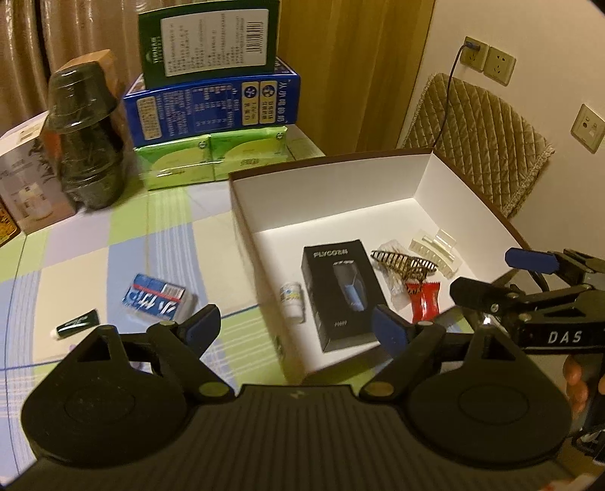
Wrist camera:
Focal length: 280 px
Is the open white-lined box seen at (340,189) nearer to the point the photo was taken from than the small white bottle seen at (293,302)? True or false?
False
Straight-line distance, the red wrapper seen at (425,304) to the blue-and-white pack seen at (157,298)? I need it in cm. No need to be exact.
Approx. 33 cm
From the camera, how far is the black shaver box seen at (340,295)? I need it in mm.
Approx. 307 mm
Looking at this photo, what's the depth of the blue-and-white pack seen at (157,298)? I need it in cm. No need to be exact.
Approx. 30 cm
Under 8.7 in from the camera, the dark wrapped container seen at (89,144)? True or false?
False
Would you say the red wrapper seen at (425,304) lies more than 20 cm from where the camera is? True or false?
True
